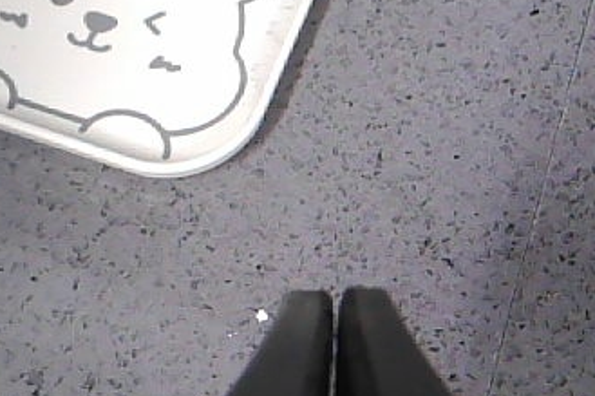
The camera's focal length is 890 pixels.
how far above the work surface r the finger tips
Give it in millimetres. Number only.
146
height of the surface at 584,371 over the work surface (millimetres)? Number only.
0
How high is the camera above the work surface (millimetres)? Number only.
266
